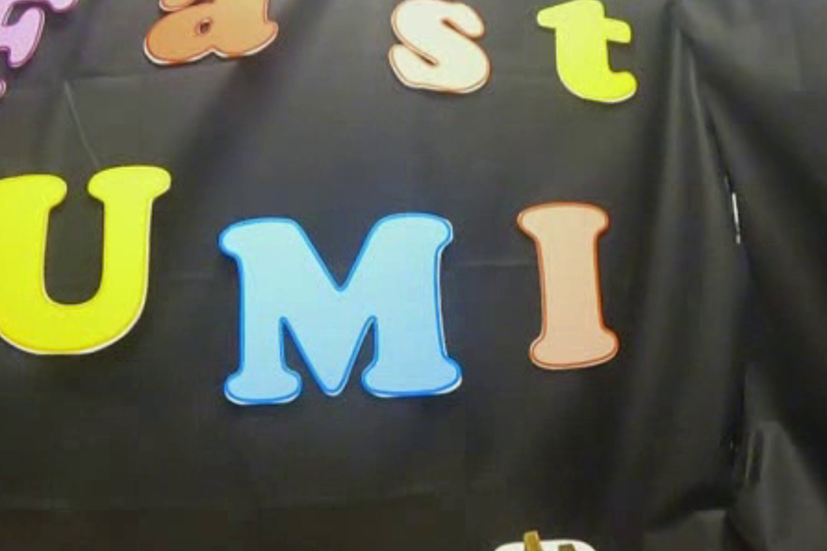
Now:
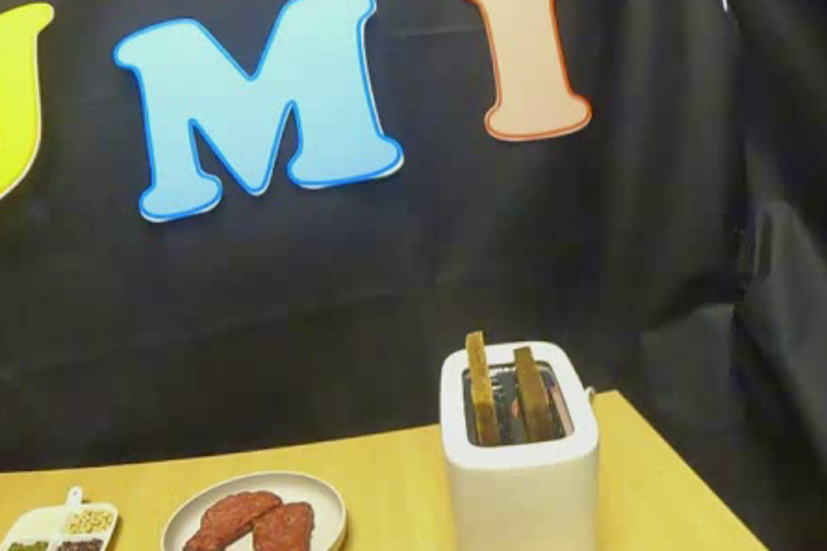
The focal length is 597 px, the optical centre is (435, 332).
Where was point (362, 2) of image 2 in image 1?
[440, 231]
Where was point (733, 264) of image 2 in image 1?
[727, 475]
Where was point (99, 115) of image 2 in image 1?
[198, 294]
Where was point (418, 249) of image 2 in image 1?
[462, 453]
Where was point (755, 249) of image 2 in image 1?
[747, 461]
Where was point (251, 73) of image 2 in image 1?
[340, 284]
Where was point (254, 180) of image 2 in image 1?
[332, 383]
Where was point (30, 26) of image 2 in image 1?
[146, 190]
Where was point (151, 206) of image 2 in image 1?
[235, 389]
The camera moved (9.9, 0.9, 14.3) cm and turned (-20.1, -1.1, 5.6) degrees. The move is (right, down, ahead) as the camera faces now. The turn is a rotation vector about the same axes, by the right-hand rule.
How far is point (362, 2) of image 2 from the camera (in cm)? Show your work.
In image 1: (440, 231)
Lens distortion: too large to triangulate
Depth by eye ≈ 75.6 cm
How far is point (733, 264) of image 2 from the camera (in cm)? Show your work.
In image 1: (727, 475)
Lens distortion: too large to triangulate
Depth by eye ≈ 93.5 cm
